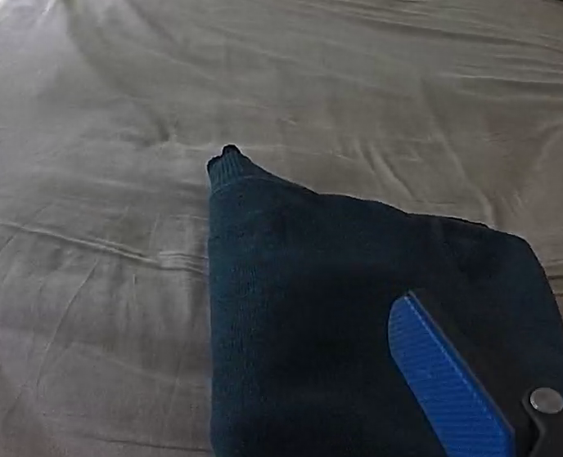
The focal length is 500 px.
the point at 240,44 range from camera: 64.2 cm
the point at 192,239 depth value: 37.2 cm
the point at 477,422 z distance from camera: 7.8 cm
